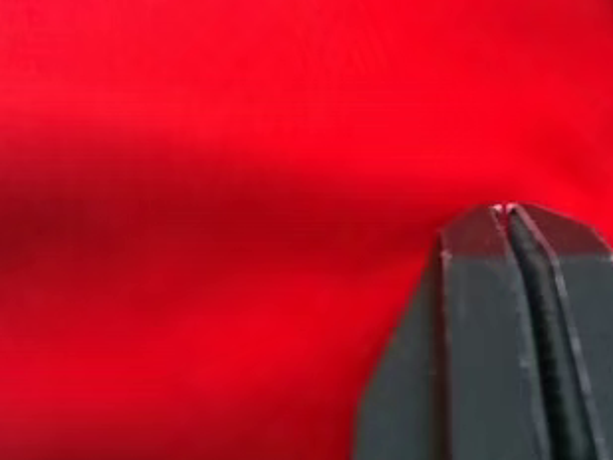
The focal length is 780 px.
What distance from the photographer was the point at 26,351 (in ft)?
0.316

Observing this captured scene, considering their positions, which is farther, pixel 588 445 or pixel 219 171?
pixel 219 171

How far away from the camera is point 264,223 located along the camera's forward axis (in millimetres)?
100

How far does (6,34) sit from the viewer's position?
0.120m

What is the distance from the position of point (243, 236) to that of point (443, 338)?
40mm

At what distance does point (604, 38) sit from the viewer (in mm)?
133

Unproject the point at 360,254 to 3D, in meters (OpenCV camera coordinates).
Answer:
(0.007, 0.003, 0.098)

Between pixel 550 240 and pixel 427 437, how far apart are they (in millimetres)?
26

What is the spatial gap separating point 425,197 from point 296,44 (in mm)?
37

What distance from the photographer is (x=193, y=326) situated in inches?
3.78

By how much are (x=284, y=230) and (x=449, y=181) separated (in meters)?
0.023

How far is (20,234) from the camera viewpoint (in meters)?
0.100

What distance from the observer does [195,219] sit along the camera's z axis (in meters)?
0.100

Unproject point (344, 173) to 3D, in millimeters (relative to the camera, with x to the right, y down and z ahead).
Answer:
(5, -7, 101)

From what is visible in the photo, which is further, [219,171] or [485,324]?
[219,171]

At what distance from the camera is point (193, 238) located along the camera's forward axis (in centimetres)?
10.0

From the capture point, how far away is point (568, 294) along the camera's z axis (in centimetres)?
6.7

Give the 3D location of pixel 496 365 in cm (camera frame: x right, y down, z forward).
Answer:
(1.5, 1.1, 6.2)

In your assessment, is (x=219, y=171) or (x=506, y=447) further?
(x=219, y=171)

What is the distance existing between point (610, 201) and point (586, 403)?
0.061m

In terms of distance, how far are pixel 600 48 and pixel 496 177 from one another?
0.141 feet
